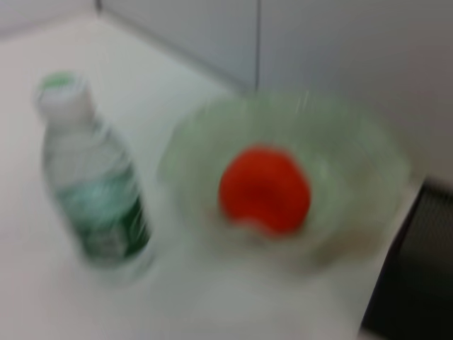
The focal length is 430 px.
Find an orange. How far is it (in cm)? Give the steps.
Position in the image: (263, 187)
Edges: (223, 172), (309, 206)
Size in pixels = √((309 − 223)² + (206 − 172)²) = 92 px
Physical size ≈ 7.9 cm
Distance from the camera = focal length × physical size / size in pixels = 430 × 7.9 / 92 = 36.9 cm
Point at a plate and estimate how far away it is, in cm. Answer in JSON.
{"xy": [354, 149], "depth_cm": 42.1}
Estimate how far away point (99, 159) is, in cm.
27.5
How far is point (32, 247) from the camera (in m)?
0.39
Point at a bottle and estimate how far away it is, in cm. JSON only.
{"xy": [95, 205], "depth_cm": 28.7}
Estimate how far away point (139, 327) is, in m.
0.33
